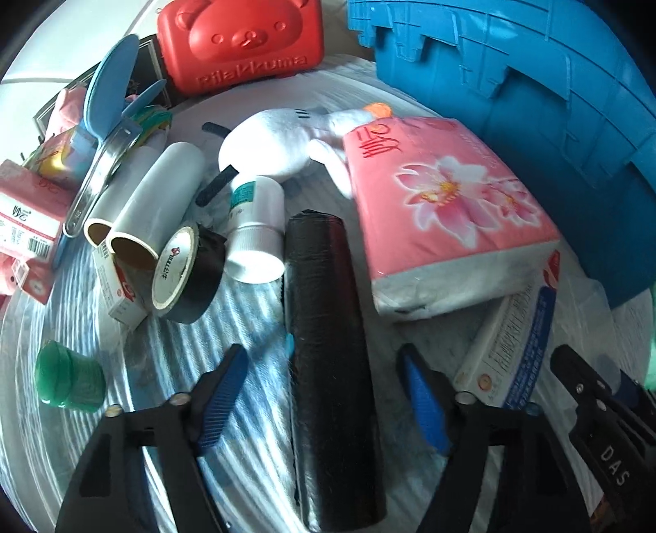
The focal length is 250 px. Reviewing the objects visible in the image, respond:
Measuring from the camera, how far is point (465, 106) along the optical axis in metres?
0.202

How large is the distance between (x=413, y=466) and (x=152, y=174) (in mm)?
249

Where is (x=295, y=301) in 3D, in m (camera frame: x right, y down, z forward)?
(-0.012, 0.009, 0.106)

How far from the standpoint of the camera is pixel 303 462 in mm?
70

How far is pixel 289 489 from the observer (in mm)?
87

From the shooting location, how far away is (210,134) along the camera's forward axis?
24.9 cm

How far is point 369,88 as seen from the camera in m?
0.313

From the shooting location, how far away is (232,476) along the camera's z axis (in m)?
0.091

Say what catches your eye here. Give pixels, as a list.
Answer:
- black film roll [328, 361]

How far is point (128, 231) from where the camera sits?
0.121 metres

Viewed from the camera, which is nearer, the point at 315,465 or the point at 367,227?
the point at 315,465

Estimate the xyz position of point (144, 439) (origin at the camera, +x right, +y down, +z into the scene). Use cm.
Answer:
(-5.9, 5.3, 5.5)

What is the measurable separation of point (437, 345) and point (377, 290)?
60mm

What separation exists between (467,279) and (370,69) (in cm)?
55.4

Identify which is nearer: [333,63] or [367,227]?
[367,227]

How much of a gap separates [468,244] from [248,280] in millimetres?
111

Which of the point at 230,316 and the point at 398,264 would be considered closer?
the point at 398,264

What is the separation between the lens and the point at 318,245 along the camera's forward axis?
116 mm
